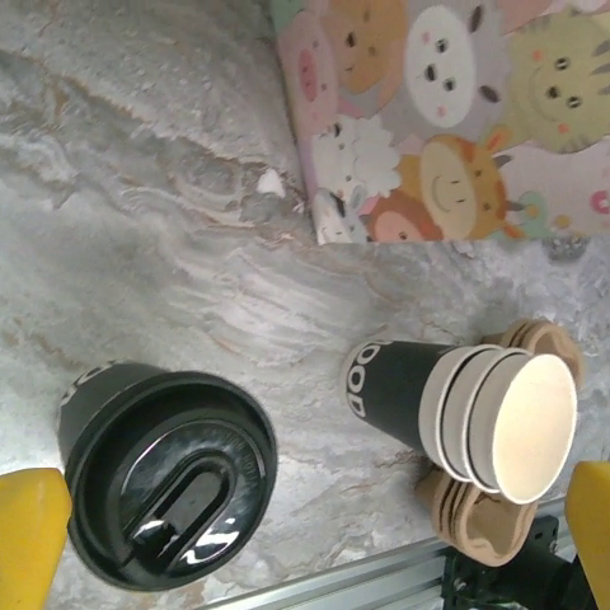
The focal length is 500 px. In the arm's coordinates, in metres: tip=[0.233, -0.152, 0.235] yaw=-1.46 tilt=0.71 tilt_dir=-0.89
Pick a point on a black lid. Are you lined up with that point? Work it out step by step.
Black lid: pixel (168, 477)
Where the gripper would land if it went straight down: (76, 342)
Error right in the picture ≈ 0.008 m
Error up in the picture ≈ -0.036 m
Picture right, in the arm's axes = (cos(yaw), sin(yaw)) = (cos(-1.46), sin(-1.46)) = (0.111, -0.994)
Picture up, in the arm's axes = (-sin(yaw), cos(yaw)) = (0.994, 0.111)
Move = error right · picture right + error up · picture up = 0.008 · (0.111, -0.994) + (-0.036) · (0.994, 0.111) = (-0.035, -0.012) m
New position = tip + move = (0.233, -0.152) + (-0.035, -0.012) = (0.198, -0.164) m
Length of the move = √((-0.035)² + (-0.012)²) = 0.037 m
Lined up (within 0.02 m)? 0.037 ≥ 0.02, so no
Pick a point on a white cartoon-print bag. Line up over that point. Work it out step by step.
White cartoon-print bag: pixel (467, 115)
Where the gripper would land if it went straight down: (76, 342)
Error right in the picture ≈ 0.139 m
Error up in the picture ≈ 0.108 m
Picture right, in the arm's axes = (cos(yaw), sin(yaw)) = (cos(-1.46), sin(-1.46)) = (0.111, -0.994)
Picture up, in the arm's axes = (-sin(yaw), cos(yaw)) = (0.994, 0.111)
Move = error right · picture right + error up · picture up = 0.139 · (0.111, -0.994) + 0.108 · (0.994, 0.111) = (0.123, -0.126) m
New position = tip + move = (0.233, -0.152) + (0.123, -0.126) = (0.356, -0.278) m
Length of the move = √(0.123² + (-0.126)²) = 0.176 m
Lined up to begin with (within 0.02 m)? 0.176 ≥ 0.02, so no
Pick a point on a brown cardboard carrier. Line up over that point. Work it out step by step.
Brown cardboard carrier: pixel (492, 528)
Where the gripper would land if it went straight down: (76, 342)
Error right in the picture ≈ 0.321 m
Error up in the picture ≈ -0.191 m
Picture right, in the arm's axes = (cos(yaw), sin(yaw)) = (cos(-1.46), sin(-1.46)) = (0.111, -0.994)
Picture up, in the arm's axes = (-sin(yaw), cos(yaw)) = (0.994, 0.111)
Move = error right · picture right + error up · picture up = 0.321 · (0.111, -0.994) + (-0.191) · (0.994, 0.111) = (-0.154, -0.340) m
New position = tip + move = (0.233, -0.152) + (-0.154, -0.340) = (0.079, -0.492) m
Length of the move = √((-0.154)² + (-0.340)²) = 0.373 m
Lined up to begin with (within 0.02 m)? 0.373 ≥ 0.02, so no
